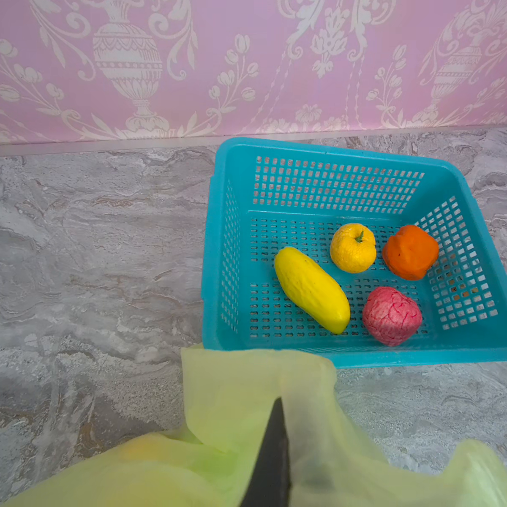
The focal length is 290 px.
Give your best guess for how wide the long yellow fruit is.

5.3 cm

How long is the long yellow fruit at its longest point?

12.1 cm

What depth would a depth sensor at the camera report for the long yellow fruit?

34.9 cm

